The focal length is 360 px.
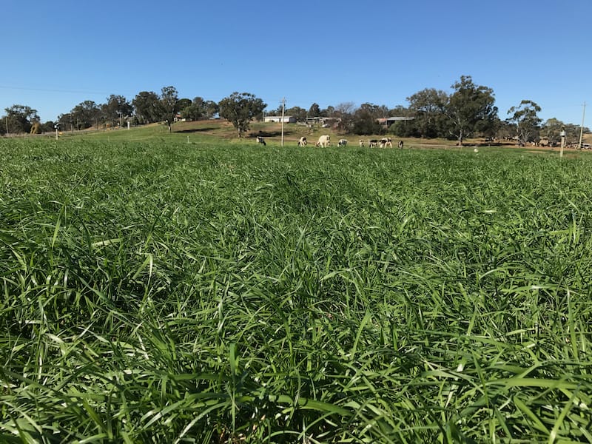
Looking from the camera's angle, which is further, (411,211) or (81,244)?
(411,211)

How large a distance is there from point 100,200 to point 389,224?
347 centimetres

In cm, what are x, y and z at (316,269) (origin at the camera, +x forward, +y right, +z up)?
(238, 13, -32)

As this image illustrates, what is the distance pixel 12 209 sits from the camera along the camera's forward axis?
3.33 m

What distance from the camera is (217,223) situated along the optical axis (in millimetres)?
3434

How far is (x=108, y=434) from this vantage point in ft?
4.05

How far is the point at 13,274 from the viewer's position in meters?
2.34

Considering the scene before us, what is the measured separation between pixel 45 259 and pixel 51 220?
951 mm

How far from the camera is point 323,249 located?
9.26 feet

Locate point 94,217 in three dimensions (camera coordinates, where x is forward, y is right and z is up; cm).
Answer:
(337, -189, 5)

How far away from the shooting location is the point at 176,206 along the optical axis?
4105mm

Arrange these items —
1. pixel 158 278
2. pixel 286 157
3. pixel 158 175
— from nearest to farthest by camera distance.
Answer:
pixel 158 278, pixel 158 175, pixel 286 157

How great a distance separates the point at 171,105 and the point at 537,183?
2963 inches

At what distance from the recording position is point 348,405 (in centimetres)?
138

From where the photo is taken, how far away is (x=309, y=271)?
2.40m

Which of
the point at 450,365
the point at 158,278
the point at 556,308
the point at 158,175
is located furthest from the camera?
the point at 158,175

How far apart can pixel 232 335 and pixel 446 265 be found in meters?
1.41

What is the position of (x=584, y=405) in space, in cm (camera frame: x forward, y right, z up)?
(122, 98, -63)

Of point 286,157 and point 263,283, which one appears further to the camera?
point 286,157

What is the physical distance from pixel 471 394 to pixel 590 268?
1.66m

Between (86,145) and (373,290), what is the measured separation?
19.7m

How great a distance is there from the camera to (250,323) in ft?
5.90

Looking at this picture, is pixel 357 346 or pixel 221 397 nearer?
pixel 221 397
